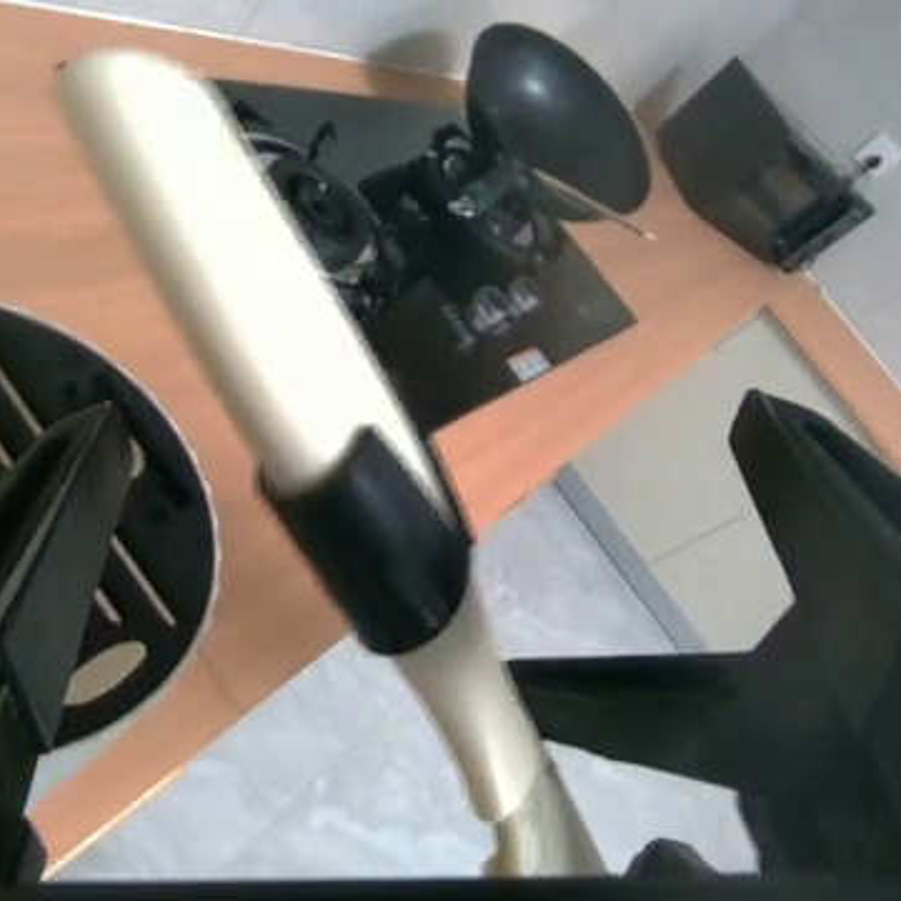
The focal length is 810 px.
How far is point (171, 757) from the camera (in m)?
0.418
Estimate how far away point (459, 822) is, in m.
1.665
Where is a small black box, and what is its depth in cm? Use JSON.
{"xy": [774, 153], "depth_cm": 154.3}
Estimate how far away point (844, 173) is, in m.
1.657
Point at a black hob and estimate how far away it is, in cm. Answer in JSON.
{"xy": [504, 316], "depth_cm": 91.3}
